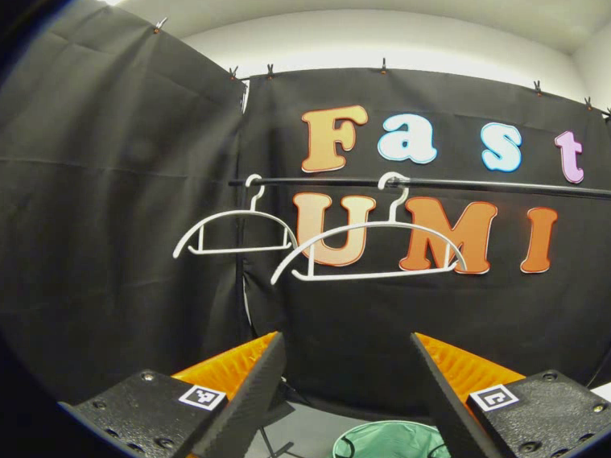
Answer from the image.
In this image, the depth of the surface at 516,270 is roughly 72.9 centimetres.
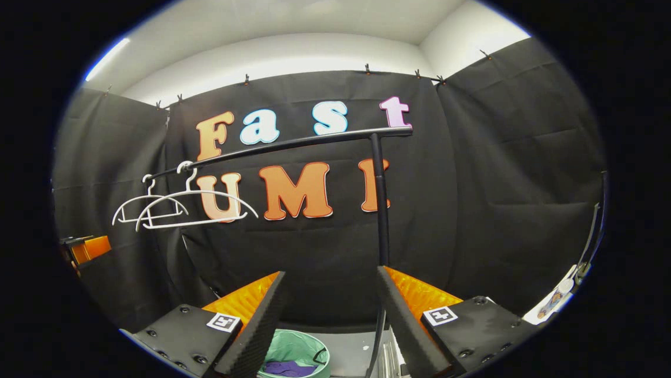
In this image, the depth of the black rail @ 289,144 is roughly 37.2 centimetres.
